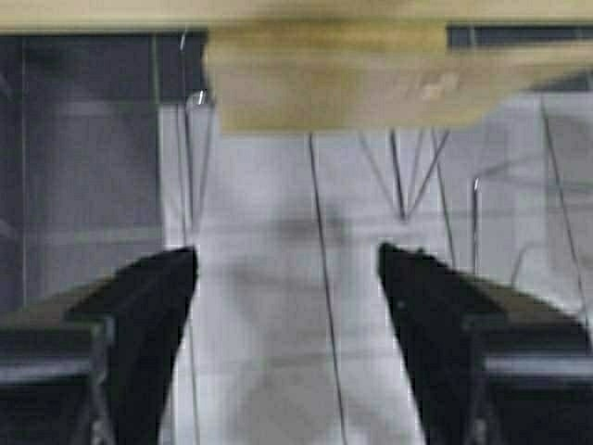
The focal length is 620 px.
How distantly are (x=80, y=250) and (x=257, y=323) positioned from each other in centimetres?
36.0

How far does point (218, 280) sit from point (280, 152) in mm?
289

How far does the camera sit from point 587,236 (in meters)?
1.308

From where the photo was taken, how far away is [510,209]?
1297mm

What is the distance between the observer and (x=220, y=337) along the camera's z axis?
1167 millimetres

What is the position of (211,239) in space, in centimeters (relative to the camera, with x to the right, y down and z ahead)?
(-16.4, 0.0, 119.7)

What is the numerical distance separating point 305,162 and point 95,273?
462mm

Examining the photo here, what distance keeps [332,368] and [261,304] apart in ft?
0.604

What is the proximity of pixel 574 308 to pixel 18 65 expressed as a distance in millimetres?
1232

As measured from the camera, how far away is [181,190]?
1.208m

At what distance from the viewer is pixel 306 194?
1241 millimetres

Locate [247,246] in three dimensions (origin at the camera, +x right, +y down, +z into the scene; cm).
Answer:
(-9.4, 1.2, 120.4)

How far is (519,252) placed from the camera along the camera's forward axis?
1281 mm

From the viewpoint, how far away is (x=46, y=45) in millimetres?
1225

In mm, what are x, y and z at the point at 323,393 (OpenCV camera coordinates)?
(54, 295, 1178)

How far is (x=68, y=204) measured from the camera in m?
1.170

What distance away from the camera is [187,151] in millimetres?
1225

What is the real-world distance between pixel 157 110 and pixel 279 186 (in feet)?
0.941
